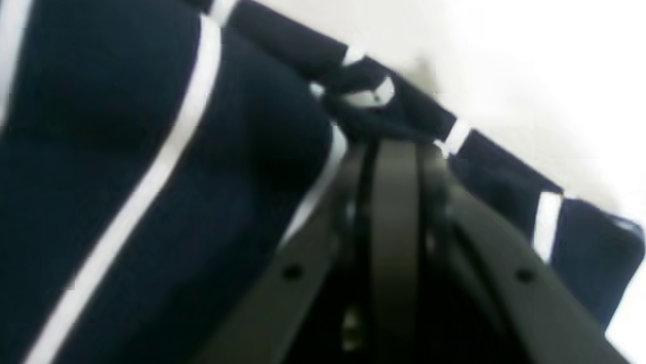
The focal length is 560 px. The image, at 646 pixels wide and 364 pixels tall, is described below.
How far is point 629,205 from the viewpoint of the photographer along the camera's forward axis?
11.5 centimetres

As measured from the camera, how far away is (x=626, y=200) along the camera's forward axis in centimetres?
11.5

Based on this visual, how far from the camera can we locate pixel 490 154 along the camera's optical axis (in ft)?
0.39

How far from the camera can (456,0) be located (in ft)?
0.37

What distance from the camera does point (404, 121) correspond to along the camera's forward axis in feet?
0.39

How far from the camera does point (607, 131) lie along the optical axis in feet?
0.37

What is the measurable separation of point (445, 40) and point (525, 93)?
0.065 feet

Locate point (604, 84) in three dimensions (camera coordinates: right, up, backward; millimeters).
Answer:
(58, 20, -111)

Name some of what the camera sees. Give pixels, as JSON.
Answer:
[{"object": "t-shirt", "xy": [54, 203]}]

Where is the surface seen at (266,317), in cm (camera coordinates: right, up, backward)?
(-0.7, -1.8, -7.5)

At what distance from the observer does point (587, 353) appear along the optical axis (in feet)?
0.20

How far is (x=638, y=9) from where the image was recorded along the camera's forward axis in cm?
10.7
